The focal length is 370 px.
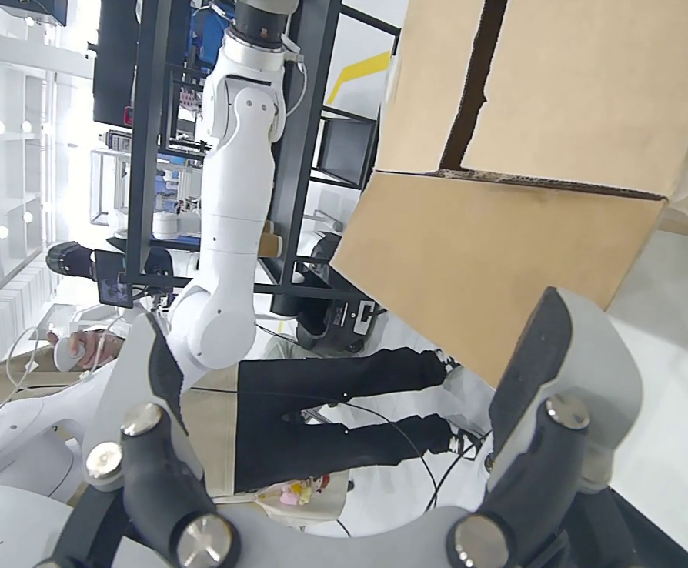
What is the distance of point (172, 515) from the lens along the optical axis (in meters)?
0.064

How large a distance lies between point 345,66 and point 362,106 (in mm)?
459

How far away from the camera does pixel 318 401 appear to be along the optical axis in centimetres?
116.8

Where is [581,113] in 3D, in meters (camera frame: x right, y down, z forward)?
(0.128, -0.092, 0.189)

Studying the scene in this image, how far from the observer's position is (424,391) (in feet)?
4.695

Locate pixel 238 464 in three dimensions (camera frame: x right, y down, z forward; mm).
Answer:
(-281, 477, 988)

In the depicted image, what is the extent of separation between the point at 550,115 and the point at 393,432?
1.140 m

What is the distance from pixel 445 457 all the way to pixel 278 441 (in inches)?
24.40

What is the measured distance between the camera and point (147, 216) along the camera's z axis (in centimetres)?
79.6

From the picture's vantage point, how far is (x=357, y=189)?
2.047 m

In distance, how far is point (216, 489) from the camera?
0.949 meters

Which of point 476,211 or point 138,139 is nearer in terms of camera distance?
point 476,211

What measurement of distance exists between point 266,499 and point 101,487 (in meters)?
1.361

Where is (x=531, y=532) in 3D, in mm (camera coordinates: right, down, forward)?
(32, 44, 63)

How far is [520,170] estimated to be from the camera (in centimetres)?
21.8

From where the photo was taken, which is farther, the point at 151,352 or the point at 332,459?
the point at 332,459

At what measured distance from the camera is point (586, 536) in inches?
2.66

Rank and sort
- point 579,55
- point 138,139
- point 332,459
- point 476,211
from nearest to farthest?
point 579,55
point 476,211
point 138,139
point 332,459

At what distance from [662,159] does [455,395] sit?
1265 millimetres

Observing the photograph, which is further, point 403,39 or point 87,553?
point 403,39

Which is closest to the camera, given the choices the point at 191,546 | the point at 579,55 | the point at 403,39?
the point at 191,546

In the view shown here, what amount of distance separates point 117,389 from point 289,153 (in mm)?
911

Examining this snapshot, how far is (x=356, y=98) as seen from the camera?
7.058ft
